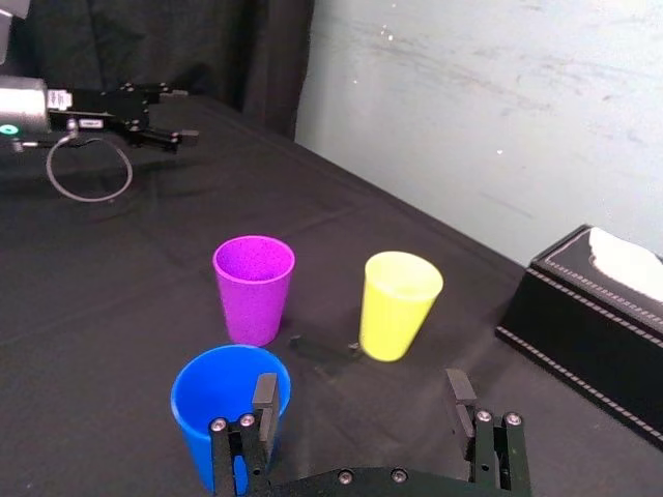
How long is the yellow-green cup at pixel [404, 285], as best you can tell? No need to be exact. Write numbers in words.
Nine centimetres

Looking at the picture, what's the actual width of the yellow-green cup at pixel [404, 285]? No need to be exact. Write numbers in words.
Five centimetres

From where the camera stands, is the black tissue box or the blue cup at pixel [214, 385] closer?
The blue cup

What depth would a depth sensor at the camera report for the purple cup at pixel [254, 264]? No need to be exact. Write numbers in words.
Thirty-six centimetres

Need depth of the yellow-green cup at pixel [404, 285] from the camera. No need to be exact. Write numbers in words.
Thirty-six centimetres

